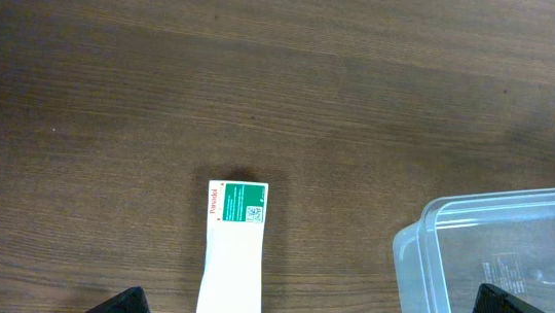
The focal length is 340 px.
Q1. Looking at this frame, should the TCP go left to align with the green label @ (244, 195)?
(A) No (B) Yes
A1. B

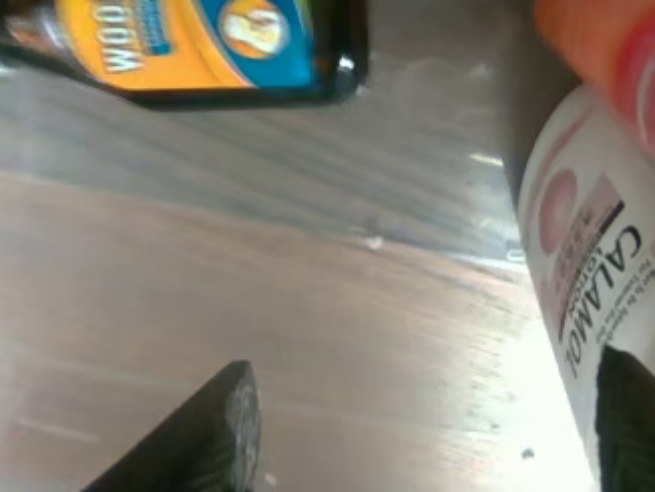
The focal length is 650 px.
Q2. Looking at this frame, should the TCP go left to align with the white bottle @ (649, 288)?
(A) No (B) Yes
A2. A

